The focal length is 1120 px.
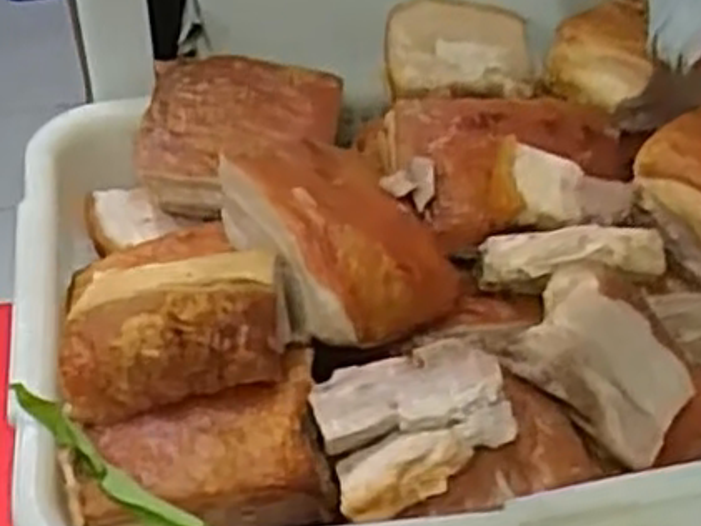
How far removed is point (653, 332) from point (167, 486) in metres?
0.217

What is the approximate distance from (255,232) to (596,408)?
0.560ft

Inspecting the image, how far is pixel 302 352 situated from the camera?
1.552 feet

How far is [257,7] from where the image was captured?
70.8 cm

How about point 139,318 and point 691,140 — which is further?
point 691,140

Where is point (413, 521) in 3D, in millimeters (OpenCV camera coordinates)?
(24, 97, 422)

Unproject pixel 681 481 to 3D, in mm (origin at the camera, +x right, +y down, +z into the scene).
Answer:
(128, 85, 437)

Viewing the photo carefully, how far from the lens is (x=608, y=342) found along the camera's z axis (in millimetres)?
473

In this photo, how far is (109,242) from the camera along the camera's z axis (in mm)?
569

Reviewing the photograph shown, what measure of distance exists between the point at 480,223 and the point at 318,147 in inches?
3.33

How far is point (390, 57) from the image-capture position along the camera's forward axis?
586 mm

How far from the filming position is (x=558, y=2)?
0.621 metres

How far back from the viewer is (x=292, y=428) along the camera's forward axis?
0.443 meters

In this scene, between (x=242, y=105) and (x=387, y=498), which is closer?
(x=387, y=498)

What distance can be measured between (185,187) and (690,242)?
253mm

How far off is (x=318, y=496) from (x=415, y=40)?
0.250 metres

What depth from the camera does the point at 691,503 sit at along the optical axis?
0.434m

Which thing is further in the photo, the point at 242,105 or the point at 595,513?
the point at 242,105

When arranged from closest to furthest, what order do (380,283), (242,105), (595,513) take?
1. (595,513)
2. (380,283)
3. (242,105)

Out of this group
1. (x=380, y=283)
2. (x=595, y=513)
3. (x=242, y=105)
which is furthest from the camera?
(x=242, y=105)

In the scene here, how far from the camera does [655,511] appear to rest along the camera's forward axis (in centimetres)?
43.0

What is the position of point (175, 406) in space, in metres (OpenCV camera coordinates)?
(-0.071, 0.059, 0.454)

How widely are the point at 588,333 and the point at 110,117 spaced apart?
28.8 cm
